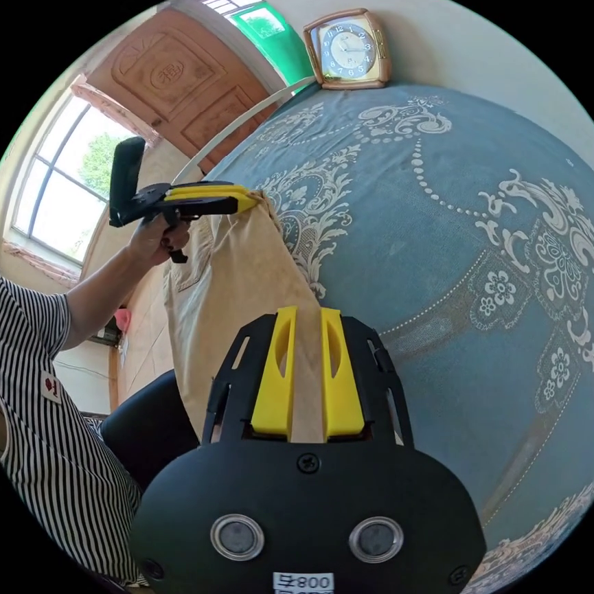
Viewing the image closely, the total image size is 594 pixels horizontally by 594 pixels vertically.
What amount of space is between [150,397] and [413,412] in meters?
0.556

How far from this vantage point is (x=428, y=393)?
0.575 ft

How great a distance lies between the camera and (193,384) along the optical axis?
330 millimetres

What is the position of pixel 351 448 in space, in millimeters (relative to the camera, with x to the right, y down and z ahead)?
(16, 44, 44)

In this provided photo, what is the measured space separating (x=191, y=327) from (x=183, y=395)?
0.151 metres

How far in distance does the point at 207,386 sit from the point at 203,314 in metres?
0.145

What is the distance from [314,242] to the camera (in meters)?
0.348

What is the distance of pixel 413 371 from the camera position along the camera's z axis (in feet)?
0.638

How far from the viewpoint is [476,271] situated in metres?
0.191

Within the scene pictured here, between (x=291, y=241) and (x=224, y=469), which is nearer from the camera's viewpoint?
(x=224, y=469)

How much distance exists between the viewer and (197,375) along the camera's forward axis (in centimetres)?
33.3

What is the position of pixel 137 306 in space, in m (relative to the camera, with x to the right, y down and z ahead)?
(-3.201, 0.103, 3.144)

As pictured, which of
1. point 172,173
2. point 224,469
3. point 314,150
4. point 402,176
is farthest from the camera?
point 172,173

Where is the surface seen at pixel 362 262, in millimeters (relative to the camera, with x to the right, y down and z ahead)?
(100, -54, 284)

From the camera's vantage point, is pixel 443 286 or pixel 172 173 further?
pixel 172 173

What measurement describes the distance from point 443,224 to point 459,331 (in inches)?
6.55

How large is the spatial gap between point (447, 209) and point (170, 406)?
0.700 meters

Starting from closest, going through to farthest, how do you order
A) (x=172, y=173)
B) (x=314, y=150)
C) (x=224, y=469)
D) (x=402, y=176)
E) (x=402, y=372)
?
(x=224, y=469)
(x=402, y=372)
(x=402, y=176)
(x=314, y=150)
(x=172, y=173)

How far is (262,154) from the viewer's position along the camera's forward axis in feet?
2.111

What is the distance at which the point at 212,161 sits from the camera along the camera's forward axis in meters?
2.069

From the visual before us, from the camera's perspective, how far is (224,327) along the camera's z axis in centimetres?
33.8

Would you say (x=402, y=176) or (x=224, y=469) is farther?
(x=402, y=176)

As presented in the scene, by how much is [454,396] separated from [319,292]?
238mm
